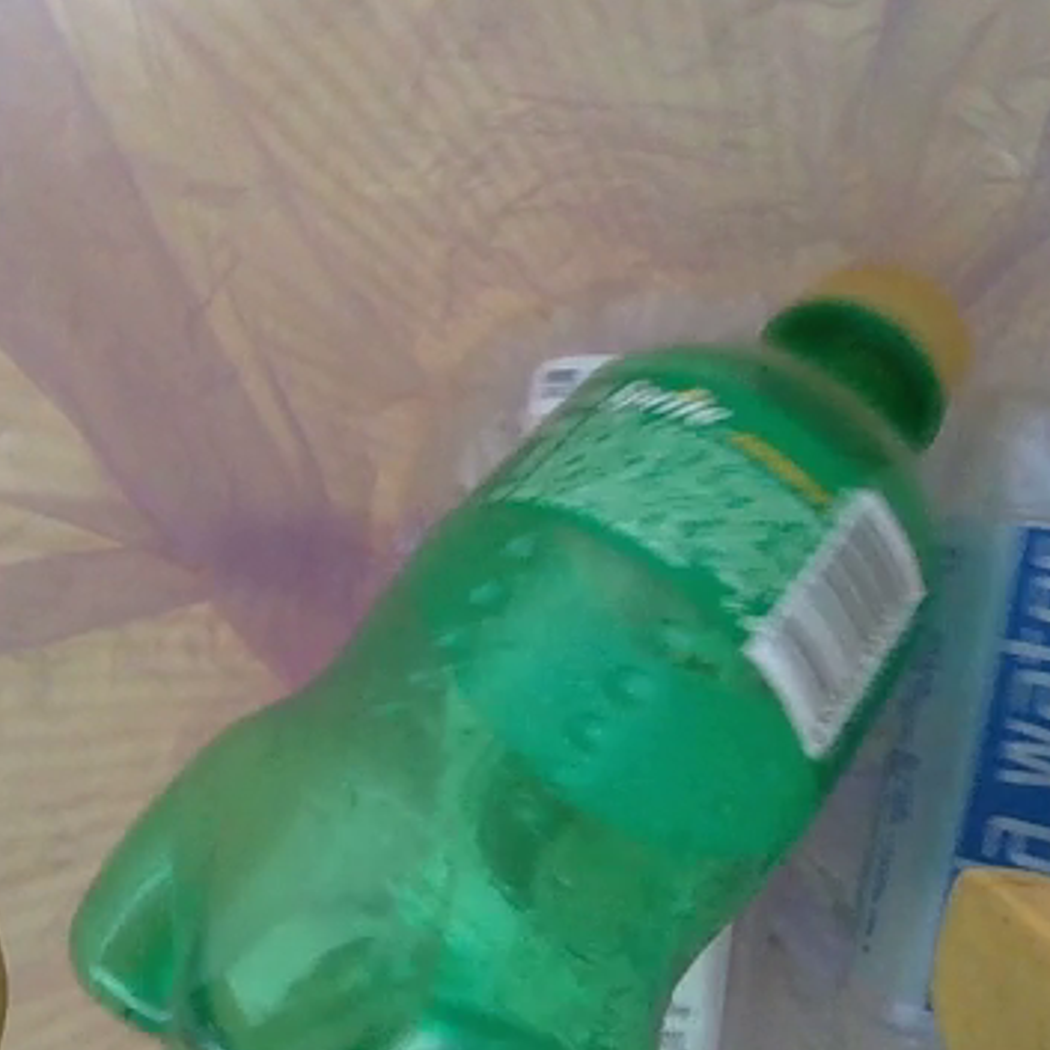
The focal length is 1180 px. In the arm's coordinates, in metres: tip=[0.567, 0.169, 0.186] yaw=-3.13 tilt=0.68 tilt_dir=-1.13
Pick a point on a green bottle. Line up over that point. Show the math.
Green bottle: at (548, 777)
Where the gripper would land: (468, 933)
Offset right in the image ≈ 0.003 m
Offset up in the image ≈ 0.011 m
Image right, in the arm's axes = (cos(yaw), sin(yaw)) = (cos(-3.13), sin(-3.13)) = (-1.000, -0.012)
Image up, in the arm's axes = (-sin(yaw), cos(yaw)) = (0.012, -1.000)
Move = offset right · image right + offset up · image up = 0.003 · (-1.000, -0.012) + 0.011 · (0.012, -1.000) = (-0.003, -0.011) m
New position = tip + move = (0.567, 0.169) + (-0.003, -0.011) = (0.564, 0.158) m
Length of the move = √((-0.003)² + (-0.011)²) = 0.011 m
Lined up already (within 0.02 m)? 0.011 < 0.02, so yes
